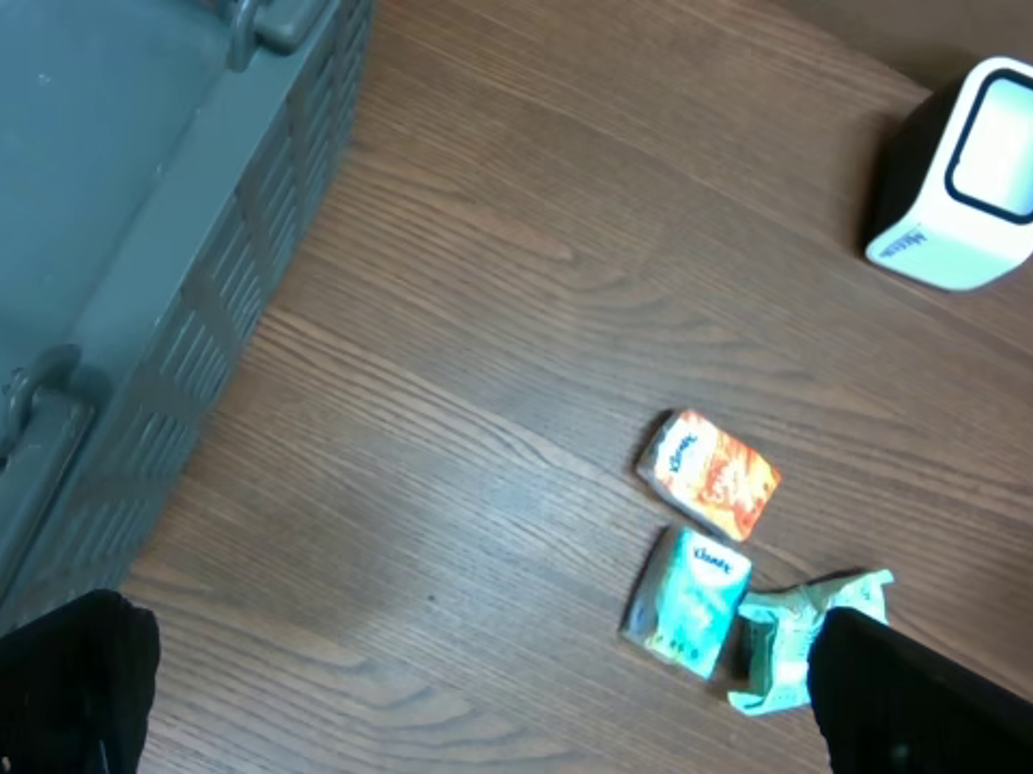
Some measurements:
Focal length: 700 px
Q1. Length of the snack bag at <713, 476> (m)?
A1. 0.078 metres, roughly.

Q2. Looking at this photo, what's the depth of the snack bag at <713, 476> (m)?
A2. 0.421 metres.

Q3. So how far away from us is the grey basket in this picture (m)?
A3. Maybe 0.393 metres.

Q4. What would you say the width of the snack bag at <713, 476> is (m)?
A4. 0.052 metres, roughly.

